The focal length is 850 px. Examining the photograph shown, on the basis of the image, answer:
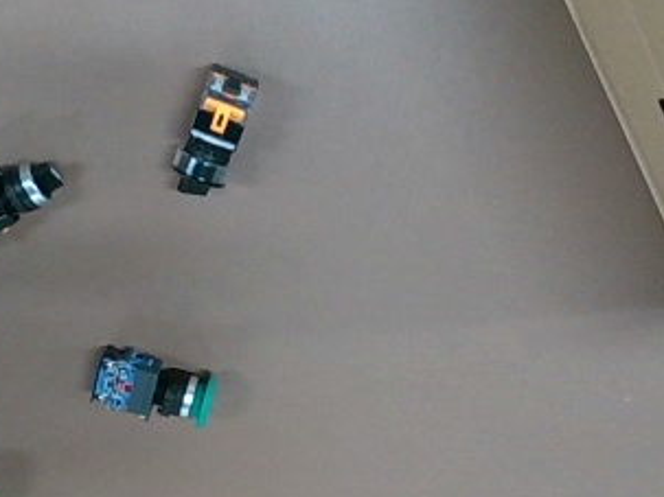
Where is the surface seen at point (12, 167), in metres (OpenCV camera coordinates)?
(-0.197, -0.050, 0.514)

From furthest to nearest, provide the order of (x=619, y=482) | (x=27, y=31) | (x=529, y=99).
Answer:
1. (x=619, y=482)
2. (x=529, y=99)
3. (x=27, y=31)

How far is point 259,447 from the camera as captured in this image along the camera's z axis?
1.948ft

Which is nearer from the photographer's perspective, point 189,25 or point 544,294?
point 189,25

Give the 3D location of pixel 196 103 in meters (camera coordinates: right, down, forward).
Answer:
(-0.084, -0.088, 0.525)

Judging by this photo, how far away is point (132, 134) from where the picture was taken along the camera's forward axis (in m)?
0.526

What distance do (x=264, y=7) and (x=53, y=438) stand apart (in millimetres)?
324

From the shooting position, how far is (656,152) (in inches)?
20.70

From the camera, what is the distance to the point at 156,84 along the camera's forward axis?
520 millimetres

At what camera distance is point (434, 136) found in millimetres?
545

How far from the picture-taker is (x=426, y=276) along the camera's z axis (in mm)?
570

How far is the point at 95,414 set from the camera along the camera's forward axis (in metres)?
0.575

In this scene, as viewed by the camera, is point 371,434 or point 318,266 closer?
point 318,266

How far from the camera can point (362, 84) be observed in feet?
1.745

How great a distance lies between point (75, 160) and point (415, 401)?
0.921 feet

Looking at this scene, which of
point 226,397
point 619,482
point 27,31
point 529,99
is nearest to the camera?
point 27,31

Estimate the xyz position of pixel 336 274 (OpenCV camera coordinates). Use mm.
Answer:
(2, 18, 564)

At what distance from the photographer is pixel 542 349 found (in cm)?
59.2

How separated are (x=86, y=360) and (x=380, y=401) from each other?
205 millimetres

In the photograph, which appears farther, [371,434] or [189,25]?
[371,434]

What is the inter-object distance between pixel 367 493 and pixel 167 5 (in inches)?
14.19

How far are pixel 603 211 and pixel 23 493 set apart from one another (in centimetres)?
44.7

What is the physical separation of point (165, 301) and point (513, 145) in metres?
0.244
